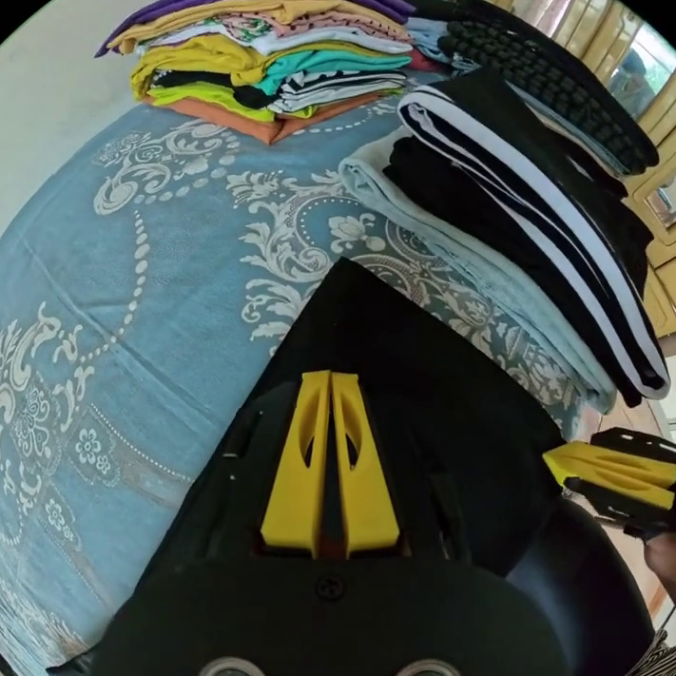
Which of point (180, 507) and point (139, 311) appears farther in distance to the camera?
point (139, 311)

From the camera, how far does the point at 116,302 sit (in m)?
0.294

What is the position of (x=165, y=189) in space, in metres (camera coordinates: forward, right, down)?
(0.358, -0.278, -0.260)

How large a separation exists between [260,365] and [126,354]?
0.599 feet

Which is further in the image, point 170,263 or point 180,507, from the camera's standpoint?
point 170,263

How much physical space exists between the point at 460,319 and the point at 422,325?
58mm

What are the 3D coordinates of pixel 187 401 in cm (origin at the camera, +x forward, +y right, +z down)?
(26.1, -16.7, 6.5)

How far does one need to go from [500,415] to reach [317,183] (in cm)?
39.9

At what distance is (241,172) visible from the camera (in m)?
0.369

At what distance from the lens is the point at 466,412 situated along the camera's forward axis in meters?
0.269

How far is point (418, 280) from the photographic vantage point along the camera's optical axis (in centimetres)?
32.9

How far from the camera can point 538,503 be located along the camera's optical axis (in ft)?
0.755

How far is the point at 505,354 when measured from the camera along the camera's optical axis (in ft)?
0.999

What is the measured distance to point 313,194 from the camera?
0.360 m

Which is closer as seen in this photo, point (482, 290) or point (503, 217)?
point (503, 217)

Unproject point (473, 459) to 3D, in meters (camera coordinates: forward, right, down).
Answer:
(0.251, 0.151, 0.128)

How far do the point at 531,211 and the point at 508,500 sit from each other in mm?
314

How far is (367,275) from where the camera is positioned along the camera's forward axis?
0.317 m

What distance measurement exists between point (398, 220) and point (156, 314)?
324 mm

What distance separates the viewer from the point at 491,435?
26.1 cm

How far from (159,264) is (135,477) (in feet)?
0.904
